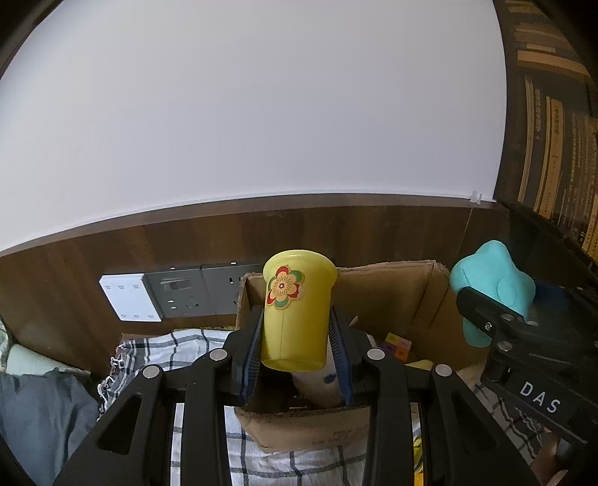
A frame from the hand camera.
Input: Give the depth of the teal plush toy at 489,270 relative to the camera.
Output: 11.1 cm
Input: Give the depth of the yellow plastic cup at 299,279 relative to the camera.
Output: 10.7 cm
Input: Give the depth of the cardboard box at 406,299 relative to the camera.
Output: 27.1 cm
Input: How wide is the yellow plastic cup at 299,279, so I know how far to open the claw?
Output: 3.0 cm
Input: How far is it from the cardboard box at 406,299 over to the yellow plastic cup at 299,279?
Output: 22.2 cm
